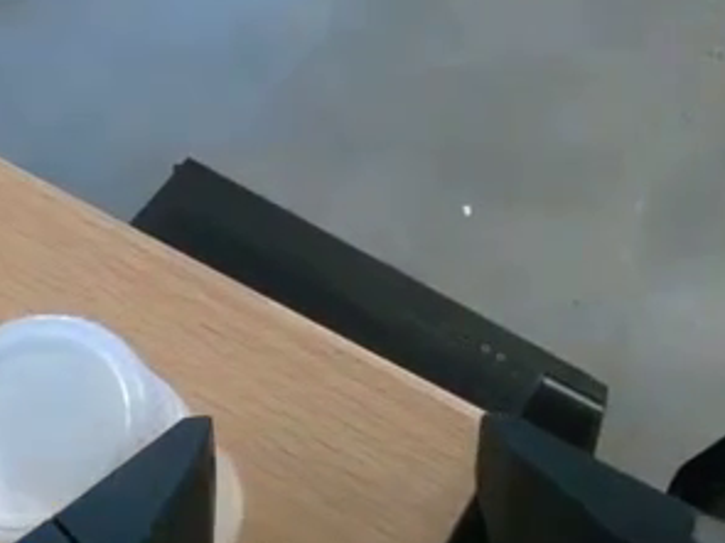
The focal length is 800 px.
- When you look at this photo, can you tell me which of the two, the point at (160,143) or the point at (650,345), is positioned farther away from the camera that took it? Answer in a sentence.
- It would be the point at (160,143).
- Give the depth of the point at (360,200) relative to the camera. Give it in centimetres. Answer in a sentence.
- It's about 137 cm away.
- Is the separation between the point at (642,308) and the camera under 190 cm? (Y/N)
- Y
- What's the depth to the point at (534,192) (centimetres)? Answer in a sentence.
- The camera is 137 cm from the point at (534,192).
